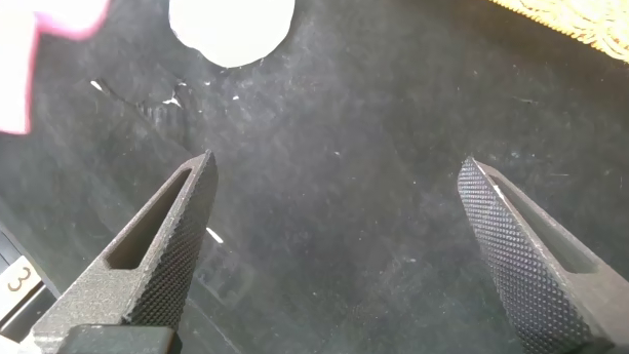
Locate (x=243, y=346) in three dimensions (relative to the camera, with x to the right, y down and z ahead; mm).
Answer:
(-62, 148, 286)

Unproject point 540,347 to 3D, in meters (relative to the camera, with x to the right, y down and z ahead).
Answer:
(0.052, 0.039, 0.076)

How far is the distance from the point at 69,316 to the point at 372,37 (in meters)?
0.24

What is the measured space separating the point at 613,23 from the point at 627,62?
3.4 centimetres

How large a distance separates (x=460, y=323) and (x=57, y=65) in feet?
1.57

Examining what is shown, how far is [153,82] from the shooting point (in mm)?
327

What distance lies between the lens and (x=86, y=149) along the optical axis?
0.36 m

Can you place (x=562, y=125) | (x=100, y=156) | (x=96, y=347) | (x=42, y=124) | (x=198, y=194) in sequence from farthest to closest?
1. (x=42, y=124)
2. (x=100, y=156)
3. (x=562, y=125)
4. (x=198, y=194)
5. (x=96, y=347)

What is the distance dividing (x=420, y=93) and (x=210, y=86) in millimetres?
183

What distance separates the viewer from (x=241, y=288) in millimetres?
288

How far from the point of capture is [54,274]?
376 mm

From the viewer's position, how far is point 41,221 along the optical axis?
0.38 meters

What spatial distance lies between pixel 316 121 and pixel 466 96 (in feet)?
0.36

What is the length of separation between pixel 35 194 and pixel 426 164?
0.44 metres

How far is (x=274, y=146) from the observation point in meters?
0.28

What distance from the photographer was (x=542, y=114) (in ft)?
0.69

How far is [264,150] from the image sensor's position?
282mm

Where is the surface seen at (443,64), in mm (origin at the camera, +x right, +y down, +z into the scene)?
(90, -78, 232)

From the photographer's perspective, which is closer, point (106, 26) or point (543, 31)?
point (543, 31)

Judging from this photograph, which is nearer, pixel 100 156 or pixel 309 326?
pixel 309 326

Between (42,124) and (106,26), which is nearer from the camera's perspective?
(106,26)

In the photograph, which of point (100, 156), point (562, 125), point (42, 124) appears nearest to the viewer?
point (562, 125)

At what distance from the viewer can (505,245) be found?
0.301 ft
